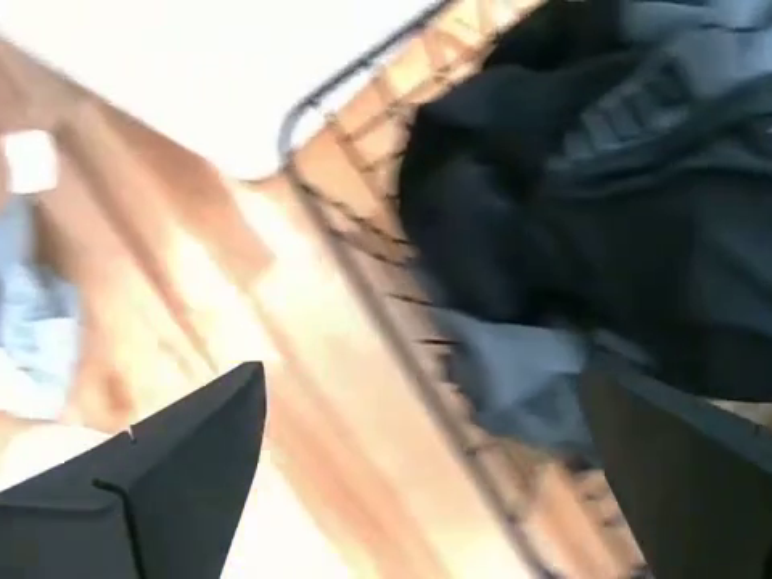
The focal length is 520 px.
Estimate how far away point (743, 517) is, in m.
0.065
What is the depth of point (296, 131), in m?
0.347
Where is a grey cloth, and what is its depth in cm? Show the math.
Location: (513, 362)
Opposite edges: (505, 436), (524, 327)
Size in the image = √((524 - 505)² + (436 - 327)²) = 111 px
Physical size ≈ 4.3 cm
Depth = focal length · physical size / size in the image = 520 · 4.3 / 111 = 20.1 cm
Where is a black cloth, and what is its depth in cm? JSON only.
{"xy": [697, 243], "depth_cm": 16.8}
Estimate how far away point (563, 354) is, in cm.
19.8
